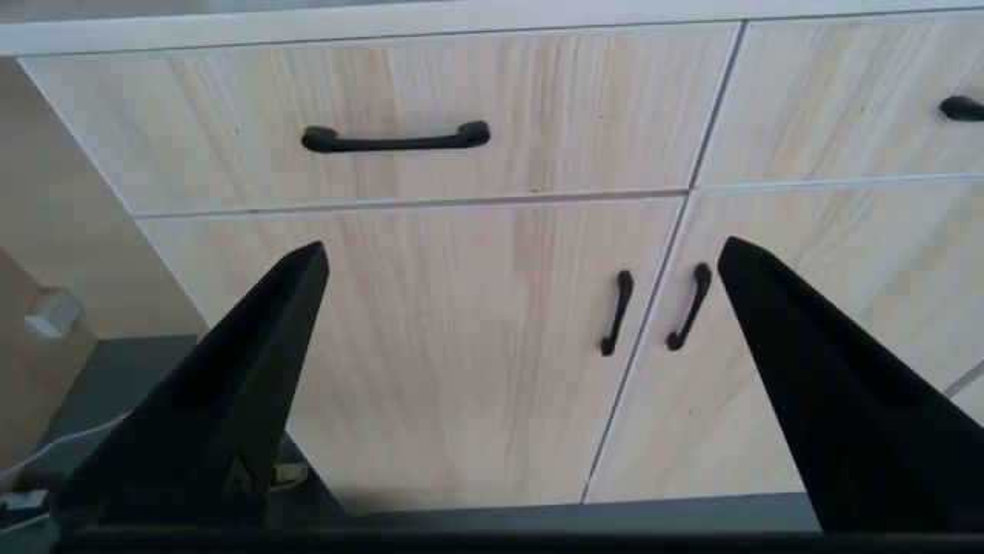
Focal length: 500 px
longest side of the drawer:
46.4 cm
